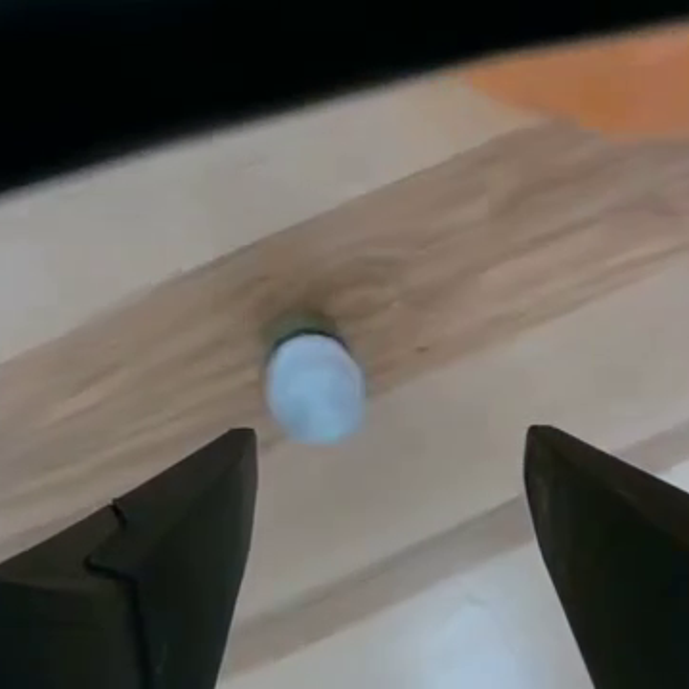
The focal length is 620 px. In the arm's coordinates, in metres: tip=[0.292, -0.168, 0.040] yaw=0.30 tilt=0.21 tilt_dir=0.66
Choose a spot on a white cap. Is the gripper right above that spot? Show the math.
White cap: at (316, 379)
Going straight down, the gripper lands at: (342, 375)
Error right in the image ≈ -0.011 m
Error up in the image ≈ 0.011 m
Image right, in the arm's axes = (cos(yaw), sin(yaw)) = (cos(0.30), sin(0.30)) = (0.955, 0.296)
Image up, in the arm's axes = (-sin(yaw), cos(yaw)) = (-0.296, 0.955)
Move = error right · image right + error up · image up = -0.011 · (0.955, 0.296) + 0.011 · (-0.296, 0.955) = (-0.014, 0.007) m
Target = tip + move = (0.292, -0.168) + (-0.014, 0.007) = (0.278, -0.161) m
Distance to move = √((-0.014)² + 0.007²) = 0.016 m
Lined up (within 0.02 m)? 0.016 < 0.02, so yes
